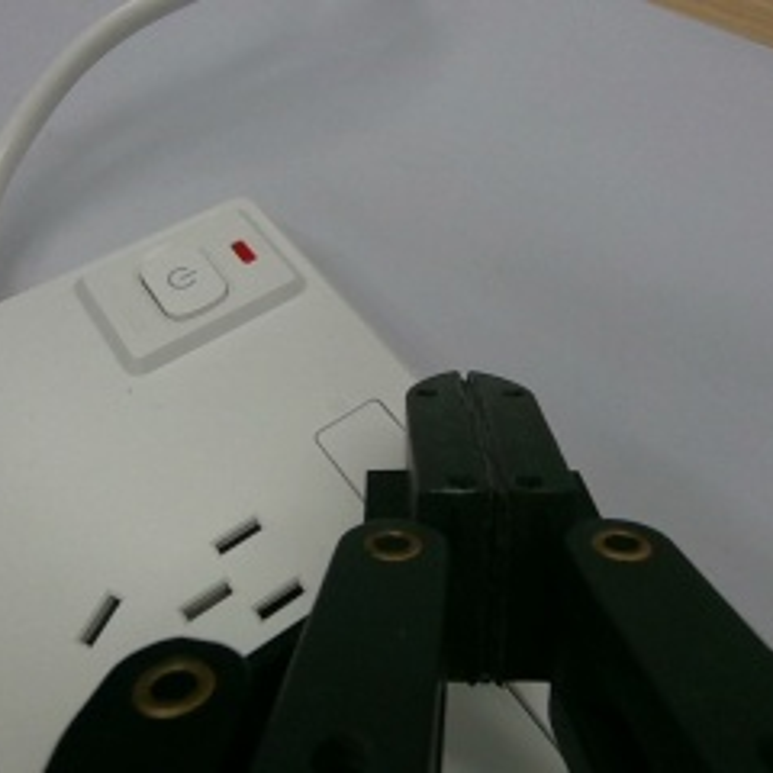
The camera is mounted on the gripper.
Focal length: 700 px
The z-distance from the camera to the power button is 0.136 m.
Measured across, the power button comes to 0.012 m.
